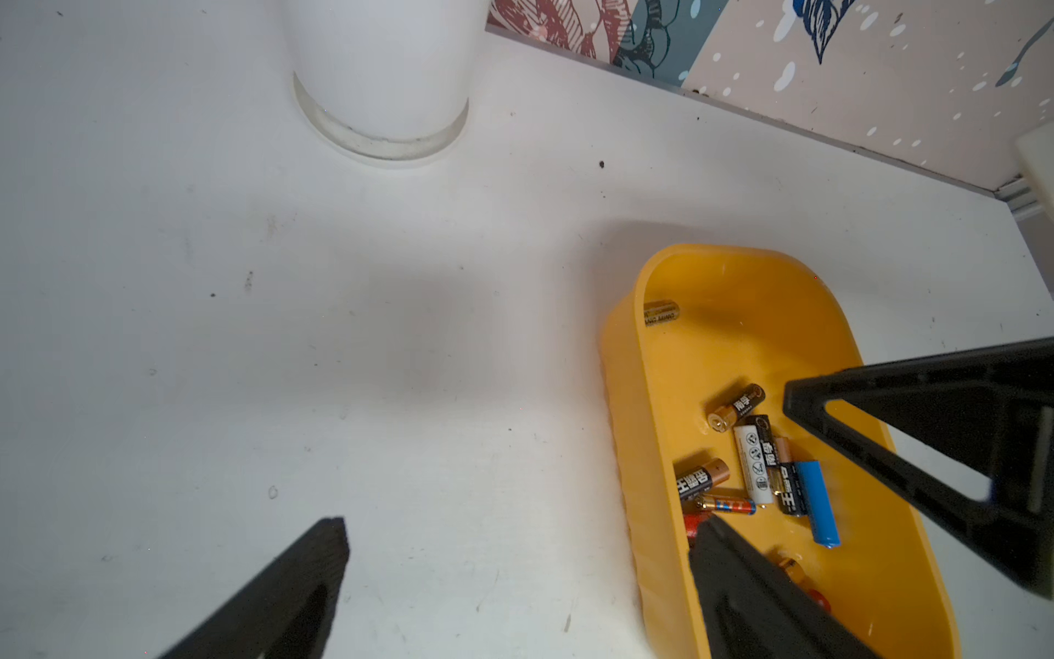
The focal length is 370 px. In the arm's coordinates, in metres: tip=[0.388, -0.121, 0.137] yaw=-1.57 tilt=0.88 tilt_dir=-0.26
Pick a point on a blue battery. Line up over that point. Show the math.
Blue battery: pixel (818, 502)
Going straight down, the gripper lands at: (456, 503)
Offset right in the image ≈ 0.239 m
Offset up in the image ≈ -0.003 m
Image right, in the arm's axes = (cos(yaw), sin(yaw)) = (cos(-1.57), sin(-1.57)) = (0.001, -1.000)
Image up, in the arm's axes = (-sin(yaw), cos(yaw)) = (1.000, 0.001)
Move = offset right * image right + offset up * image up = 0.239 * (0.001, -1.000) + (-0.003) * (1.000, 0.001) = (-0.003, -0.239) m
New position = tip + move = (0.388, -0.121) + (-0.003, -0.239) = (0.385, -0.360) m
Length of the move = sqrt((-0.003)^2 + (-0.239)^2) = 0.239 m
Lined up already (within 0.02 m)? 0.239 >= 0.02, so no
